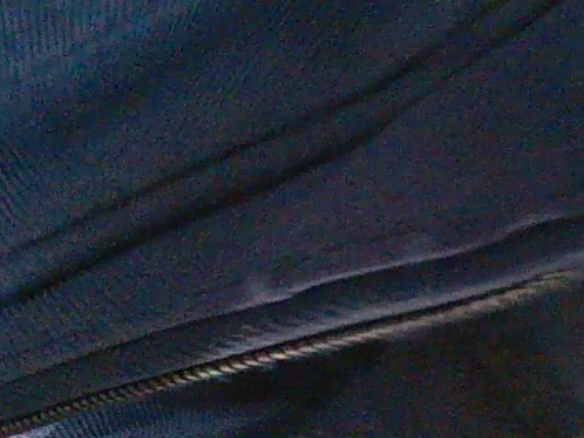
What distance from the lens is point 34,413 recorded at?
0.11 m

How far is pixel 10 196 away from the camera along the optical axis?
10.7cm

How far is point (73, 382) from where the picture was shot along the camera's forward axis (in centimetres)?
10.6

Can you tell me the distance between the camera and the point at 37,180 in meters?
0.10

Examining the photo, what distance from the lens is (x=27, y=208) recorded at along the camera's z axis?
0.11 metres

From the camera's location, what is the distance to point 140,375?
0.338ft

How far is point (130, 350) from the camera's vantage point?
0.339ft

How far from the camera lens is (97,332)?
0.334 feet

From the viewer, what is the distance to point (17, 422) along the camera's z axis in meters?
0.11
